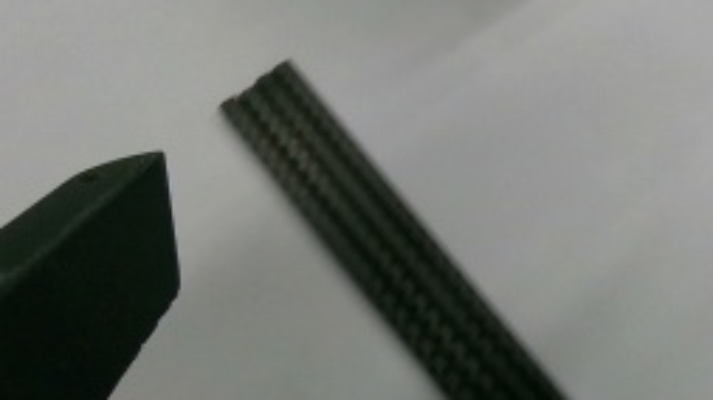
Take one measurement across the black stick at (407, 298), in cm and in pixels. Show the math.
True size ≈ 2.3 cm
Edge pixels: (383, 319), (453, 262)
Size in the image = √((453 − 383)² + (319 − 262)²) = 90 px
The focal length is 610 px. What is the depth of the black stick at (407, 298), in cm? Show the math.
Distance from the camera = focal length × true size / size in the image = 610 × 2.3 / 90 = 15.6 cm
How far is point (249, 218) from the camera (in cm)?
16.8
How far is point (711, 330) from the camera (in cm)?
15.8
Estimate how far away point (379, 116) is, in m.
0.185
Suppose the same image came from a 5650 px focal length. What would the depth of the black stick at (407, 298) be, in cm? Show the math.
Distance from the camera = focal length × true size / size in the image = 5650 × 2.3 / 90 = 144.4 cm
